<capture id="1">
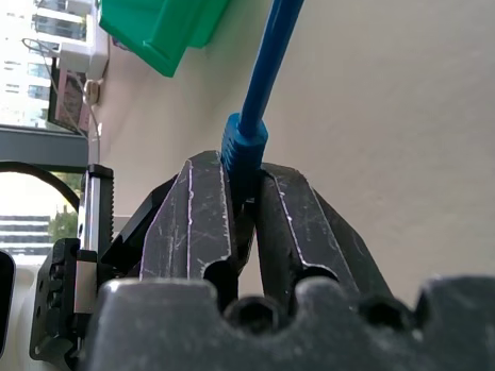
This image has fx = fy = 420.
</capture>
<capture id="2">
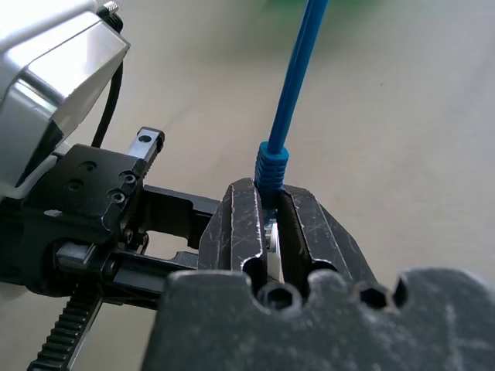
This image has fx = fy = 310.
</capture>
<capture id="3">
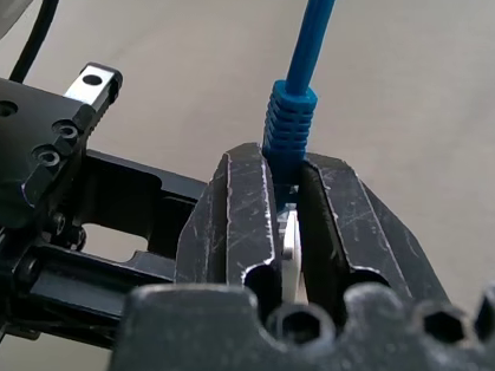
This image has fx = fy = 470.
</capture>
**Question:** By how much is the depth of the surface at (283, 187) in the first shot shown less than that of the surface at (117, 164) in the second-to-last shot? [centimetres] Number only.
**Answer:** 3.0

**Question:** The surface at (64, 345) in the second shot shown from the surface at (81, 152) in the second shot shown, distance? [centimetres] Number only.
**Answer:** 6.4

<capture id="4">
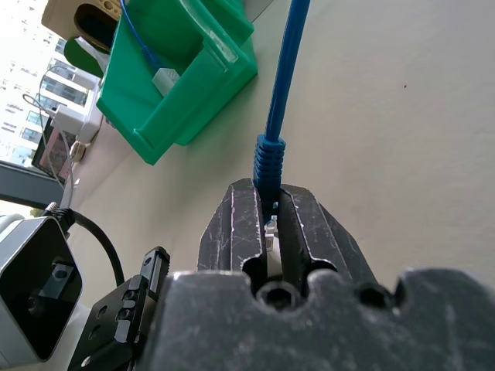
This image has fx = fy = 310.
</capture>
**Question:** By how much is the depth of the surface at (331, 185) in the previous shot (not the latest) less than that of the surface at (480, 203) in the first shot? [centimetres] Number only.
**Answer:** 4.2

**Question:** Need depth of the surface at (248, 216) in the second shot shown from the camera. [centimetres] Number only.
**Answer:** 7.4

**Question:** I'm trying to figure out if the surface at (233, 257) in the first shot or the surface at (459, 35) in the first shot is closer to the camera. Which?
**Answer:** surface at (233, 257) in the first shot

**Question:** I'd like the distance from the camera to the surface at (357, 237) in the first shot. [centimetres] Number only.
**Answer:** 7.2

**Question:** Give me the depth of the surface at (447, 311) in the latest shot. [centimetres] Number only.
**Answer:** 4.3

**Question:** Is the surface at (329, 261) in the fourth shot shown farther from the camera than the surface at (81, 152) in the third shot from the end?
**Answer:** no

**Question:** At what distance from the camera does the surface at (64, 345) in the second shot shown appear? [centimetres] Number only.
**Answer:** 9.5

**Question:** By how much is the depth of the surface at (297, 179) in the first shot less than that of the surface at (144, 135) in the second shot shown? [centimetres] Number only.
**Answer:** 4.2

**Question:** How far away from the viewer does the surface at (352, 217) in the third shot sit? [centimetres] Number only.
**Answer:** 7.2

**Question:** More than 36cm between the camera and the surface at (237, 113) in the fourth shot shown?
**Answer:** no

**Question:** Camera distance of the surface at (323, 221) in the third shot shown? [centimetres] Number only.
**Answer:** 7.3

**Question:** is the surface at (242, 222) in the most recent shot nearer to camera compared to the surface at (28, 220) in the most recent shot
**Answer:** yes

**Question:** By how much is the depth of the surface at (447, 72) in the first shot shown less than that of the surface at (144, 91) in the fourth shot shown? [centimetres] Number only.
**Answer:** 15.2

